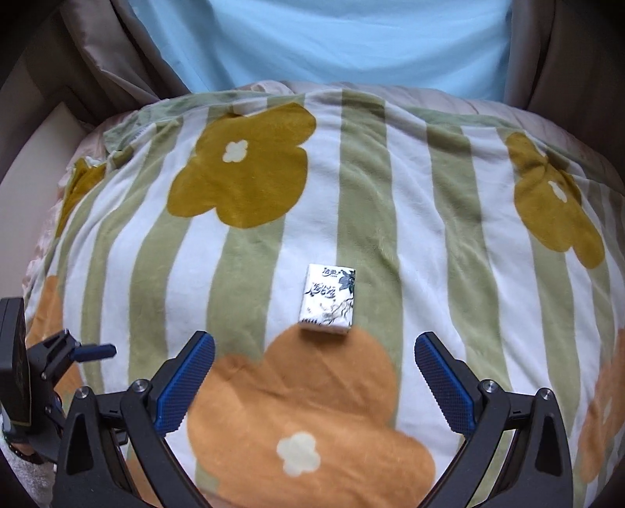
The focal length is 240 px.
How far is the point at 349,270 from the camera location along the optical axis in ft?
0.774

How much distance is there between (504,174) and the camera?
0.905 feet

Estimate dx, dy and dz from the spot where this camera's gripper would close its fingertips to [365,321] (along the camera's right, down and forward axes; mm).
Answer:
(50, 19, 101)

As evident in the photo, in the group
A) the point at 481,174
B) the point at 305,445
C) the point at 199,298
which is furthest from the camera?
the point at 481,174

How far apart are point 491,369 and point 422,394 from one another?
8.3cm

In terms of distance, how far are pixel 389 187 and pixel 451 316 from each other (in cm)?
17.9

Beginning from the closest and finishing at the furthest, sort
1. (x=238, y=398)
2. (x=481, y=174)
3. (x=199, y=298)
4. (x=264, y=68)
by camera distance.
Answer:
(x=238, y=398)
(x=199, y=298)
(x=481, y=174)
(x=264, y=68)

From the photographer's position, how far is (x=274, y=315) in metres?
0.241

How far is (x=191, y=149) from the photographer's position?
0.387 m

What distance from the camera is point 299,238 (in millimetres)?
280

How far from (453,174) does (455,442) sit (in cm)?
34.8

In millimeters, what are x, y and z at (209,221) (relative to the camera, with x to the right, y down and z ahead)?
(-141, -59, 303)

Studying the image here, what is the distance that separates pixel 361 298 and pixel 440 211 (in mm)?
164

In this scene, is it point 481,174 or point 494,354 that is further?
point 481,174

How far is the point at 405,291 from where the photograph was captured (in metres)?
0.238

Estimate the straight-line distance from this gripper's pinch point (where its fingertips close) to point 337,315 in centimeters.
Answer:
8.6

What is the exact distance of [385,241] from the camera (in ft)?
0.866

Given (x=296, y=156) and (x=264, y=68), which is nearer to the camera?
(x=296, y=156)

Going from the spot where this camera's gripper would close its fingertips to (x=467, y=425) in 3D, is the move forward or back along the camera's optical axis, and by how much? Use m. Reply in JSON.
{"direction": "back", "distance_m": 0.075}

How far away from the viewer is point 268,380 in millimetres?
225

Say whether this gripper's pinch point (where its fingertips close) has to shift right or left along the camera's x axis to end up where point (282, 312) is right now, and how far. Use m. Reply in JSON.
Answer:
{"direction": "left", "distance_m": 0.032}

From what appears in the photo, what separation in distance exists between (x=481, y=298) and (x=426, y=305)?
0.252 feet

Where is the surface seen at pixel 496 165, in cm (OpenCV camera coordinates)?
(30.0, -16.3, 28.4)

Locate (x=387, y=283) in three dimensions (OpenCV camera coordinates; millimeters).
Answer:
(78, 20, 244)

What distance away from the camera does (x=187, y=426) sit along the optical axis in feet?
0.688

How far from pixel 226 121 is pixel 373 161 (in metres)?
0.299

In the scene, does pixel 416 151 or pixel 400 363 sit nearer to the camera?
pixel 400 363
